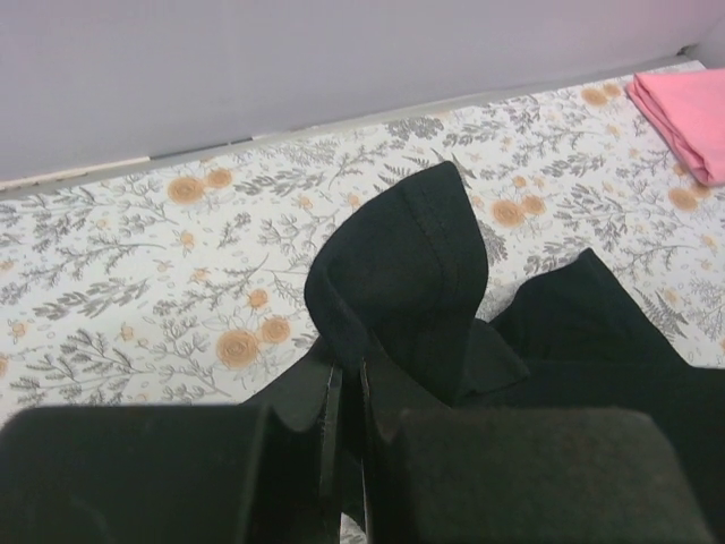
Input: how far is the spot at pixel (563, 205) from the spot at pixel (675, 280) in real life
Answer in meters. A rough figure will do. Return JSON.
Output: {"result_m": 0.16}
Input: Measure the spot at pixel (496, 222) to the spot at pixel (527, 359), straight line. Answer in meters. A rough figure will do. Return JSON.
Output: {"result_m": 0.19}
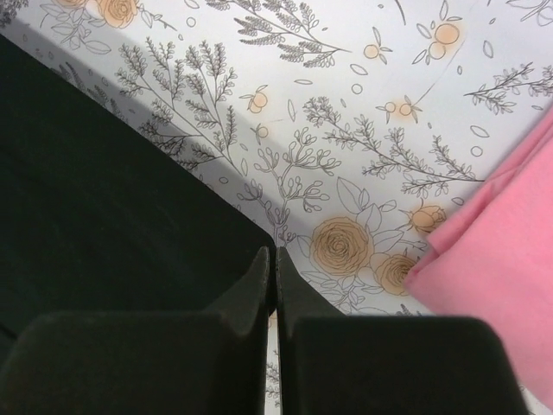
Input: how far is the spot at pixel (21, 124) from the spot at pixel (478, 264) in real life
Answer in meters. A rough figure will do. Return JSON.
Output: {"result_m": 0.29}
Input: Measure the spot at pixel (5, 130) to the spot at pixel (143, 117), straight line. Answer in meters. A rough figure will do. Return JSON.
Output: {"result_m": 0.09}
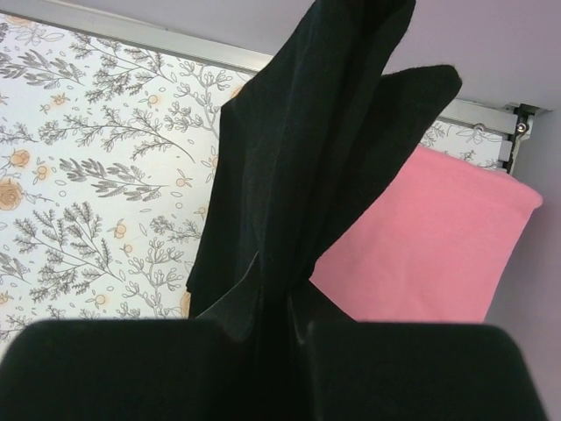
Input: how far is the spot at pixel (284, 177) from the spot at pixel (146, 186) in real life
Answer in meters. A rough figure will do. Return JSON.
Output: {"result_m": 0.27}
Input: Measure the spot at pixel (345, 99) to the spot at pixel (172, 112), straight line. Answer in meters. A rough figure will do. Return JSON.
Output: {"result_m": 0.28}
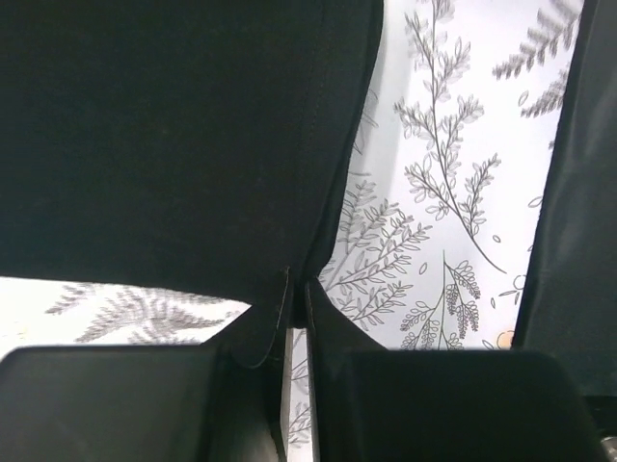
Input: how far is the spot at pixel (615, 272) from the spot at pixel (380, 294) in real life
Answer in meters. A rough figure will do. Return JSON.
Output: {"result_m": 0.10}
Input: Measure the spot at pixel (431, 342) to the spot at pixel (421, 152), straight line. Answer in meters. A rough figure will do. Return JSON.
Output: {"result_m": 0.09}
